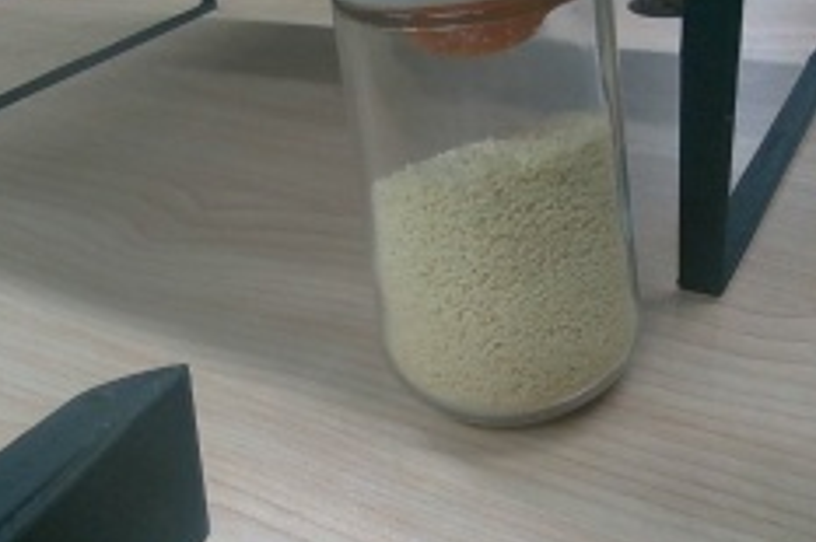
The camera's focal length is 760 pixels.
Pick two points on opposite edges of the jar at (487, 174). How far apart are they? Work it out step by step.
Actual size ≈ 5.2 cm
Opposite edges: (368, 186), (623, 161)
Apparent size = √((623 - 368)² + (186 - 161)²) = 256 px
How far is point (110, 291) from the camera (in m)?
0.251
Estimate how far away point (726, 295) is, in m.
0.217
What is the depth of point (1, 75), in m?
0.436
